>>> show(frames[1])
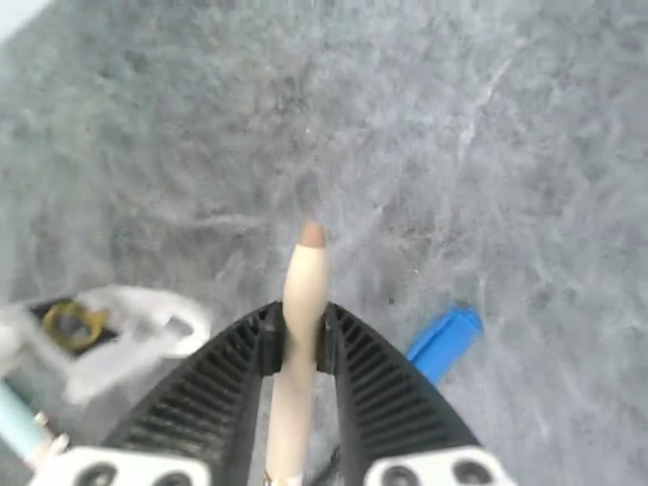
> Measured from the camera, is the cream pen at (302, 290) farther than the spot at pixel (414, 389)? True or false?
true
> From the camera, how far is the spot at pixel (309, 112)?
Somewhere near 15.7 centimeters.
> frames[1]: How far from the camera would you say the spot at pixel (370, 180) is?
Depth: 16.2 centimeters.
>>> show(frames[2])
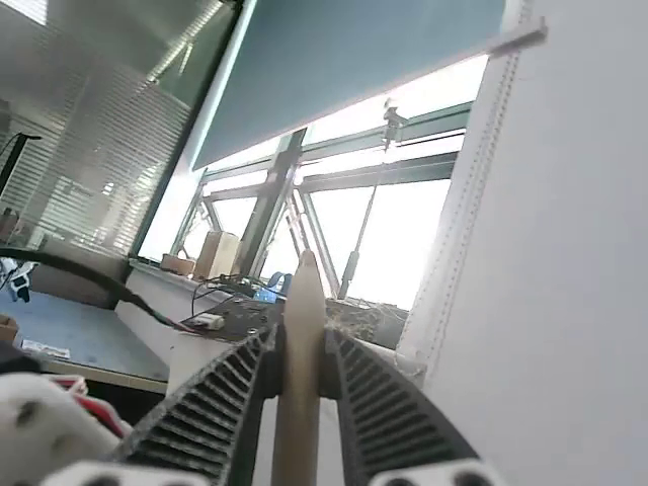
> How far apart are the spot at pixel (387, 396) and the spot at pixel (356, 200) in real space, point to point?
120.5 centimeters or so.
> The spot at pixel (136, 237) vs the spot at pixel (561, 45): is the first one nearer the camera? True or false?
false
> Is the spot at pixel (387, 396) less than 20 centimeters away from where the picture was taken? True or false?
true
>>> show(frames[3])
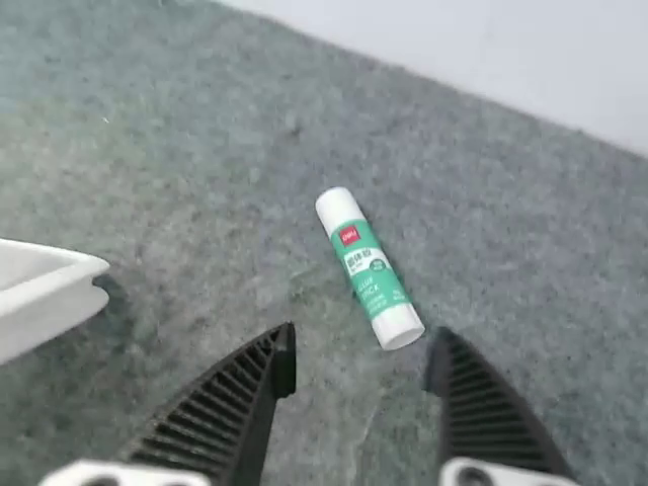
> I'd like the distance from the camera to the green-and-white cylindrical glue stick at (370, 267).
It's roughly 20.6 centimeters from the lens.
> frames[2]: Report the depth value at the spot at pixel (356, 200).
129.2 centimeters from the camera.
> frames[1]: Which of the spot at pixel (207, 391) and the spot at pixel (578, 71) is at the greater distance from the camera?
The spot at pixel (578, 71) is further.
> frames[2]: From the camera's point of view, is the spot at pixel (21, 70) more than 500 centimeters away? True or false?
false
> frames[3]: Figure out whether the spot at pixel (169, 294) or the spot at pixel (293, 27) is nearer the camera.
The spot at pixel (169, 294) is closest.
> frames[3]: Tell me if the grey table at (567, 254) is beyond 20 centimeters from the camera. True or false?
true
